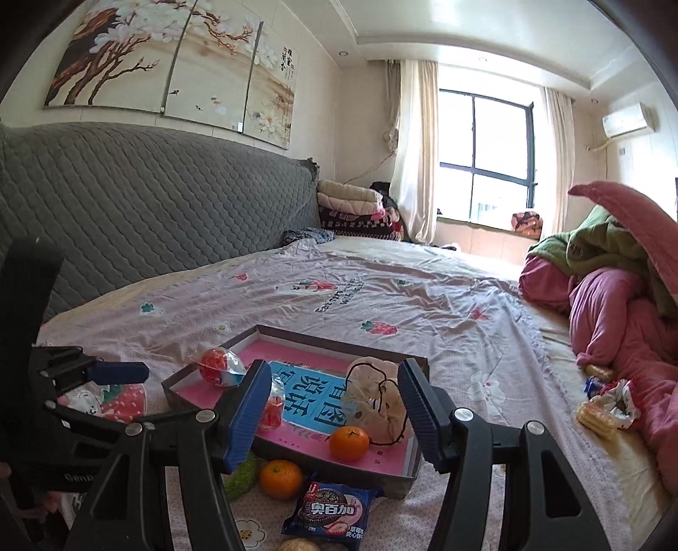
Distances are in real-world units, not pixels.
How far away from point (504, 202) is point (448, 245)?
1.565 metres

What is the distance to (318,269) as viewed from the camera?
903 millimetres

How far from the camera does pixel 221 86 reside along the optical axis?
992 mm

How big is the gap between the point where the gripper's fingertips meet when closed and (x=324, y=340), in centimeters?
30.1

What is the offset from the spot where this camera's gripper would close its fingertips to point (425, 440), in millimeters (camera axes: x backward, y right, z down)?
(56, 29, 11)

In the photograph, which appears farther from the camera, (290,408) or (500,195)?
(500,195)

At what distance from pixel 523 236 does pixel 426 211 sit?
3.944 ft

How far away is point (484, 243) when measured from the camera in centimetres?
253.7

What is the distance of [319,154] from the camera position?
2337mm

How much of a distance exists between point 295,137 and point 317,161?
0.476 meters

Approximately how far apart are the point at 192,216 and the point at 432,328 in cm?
92.6

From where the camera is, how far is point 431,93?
2.082 m

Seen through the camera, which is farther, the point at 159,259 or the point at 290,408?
the point at 159,259

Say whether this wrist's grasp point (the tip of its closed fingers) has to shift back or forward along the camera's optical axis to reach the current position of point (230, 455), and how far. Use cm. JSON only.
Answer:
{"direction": "back", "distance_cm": 6.8}

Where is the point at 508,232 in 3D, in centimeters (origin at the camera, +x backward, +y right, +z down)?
(-239.1, 192.0, -71.3)

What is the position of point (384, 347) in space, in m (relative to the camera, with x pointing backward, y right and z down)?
(-0.473, 0.090, 0.094)

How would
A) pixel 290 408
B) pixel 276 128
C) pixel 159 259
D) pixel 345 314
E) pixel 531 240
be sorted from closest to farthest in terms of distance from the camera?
pixel 290 408
pixel 345 314
pixel 159 259
pixel 276 128
pixel 531 240

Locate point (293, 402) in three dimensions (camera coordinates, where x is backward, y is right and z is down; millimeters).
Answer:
(-306, -55, 134)

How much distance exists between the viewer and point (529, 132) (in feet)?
7.517

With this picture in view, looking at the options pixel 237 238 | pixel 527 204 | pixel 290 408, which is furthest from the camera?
pixel 527 204

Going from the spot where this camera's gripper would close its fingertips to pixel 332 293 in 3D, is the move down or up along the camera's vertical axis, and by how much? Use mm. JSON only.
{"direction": "up", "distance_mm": 45}

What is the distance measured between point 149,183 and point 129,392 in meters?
0.753

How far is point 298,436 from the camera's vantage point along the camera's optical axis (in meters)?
0.252

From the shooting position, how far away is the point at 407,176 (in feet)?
8.060

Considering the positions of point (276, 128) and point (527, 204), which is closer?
point (276, 128)

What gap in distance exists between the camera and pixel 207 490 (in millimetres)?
44

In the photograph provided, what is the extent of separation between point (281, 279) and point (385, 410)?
0.578 m
